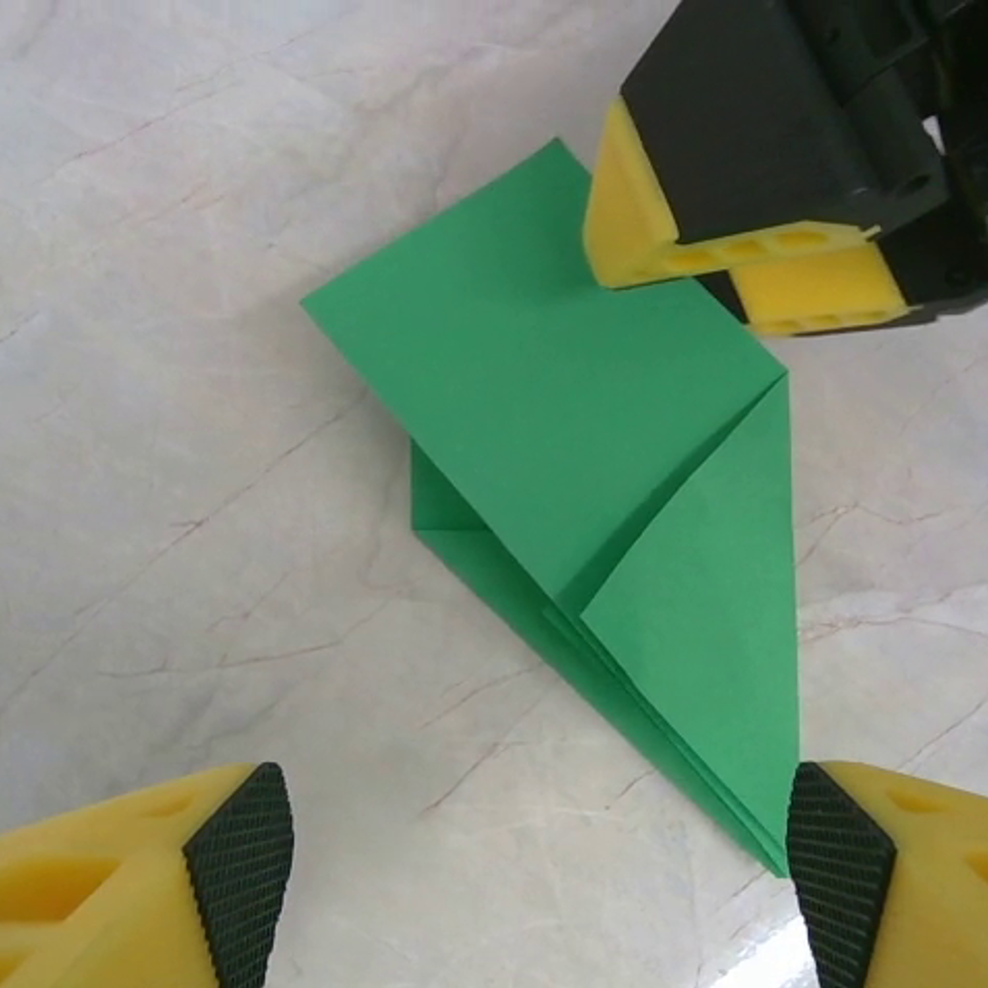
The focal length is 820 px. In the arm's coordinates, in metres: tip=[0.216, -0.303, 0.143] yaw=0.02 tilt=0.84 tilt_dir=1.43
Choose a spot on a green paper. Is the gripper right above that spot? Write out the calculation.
Green paper: at (566, 394)
Spot straight below the gripper: (450, 813)
Offset right in the image ≈ 0.024 m
Offset up in the image ≈ 0.102 m
Image right, in the arm's axes = (cos(yaw), sin(yaw)) = (cos(0.02), sin(0.02)) = (1.000, 0.020)
Image up, in the arm's axes = (-sin(yaw), cos(yaw)) = (-0.020, 1.000)
Move = offset right × image right + offset up × image up = 0.024 × (1.000, 0.020) + 0.102 × (-0.020, 1.000) = (0.022, 0.102) m
Target = tip + move = (0.216, -0.303) + (0.022, 0.102) = (0.238, -0.201) m
Length of the move = √(0.022² + 0.102²) = 0.104 m
Lined up (within 0.02 m)? 0.104 ≥ 0.02, so no
